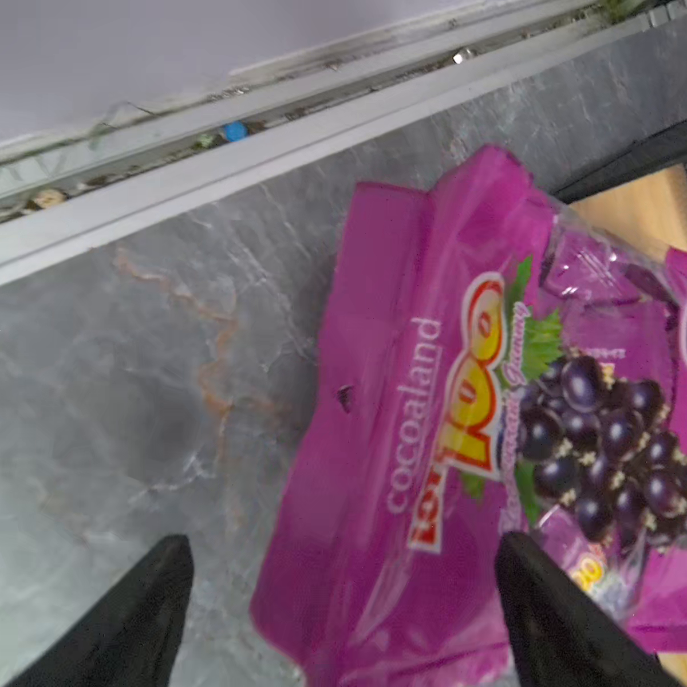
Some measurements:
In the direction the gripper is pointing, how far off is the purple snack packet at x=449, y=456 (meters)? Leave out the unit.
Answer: 0.014
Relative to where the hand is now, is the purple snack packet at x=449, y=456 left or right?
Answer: right
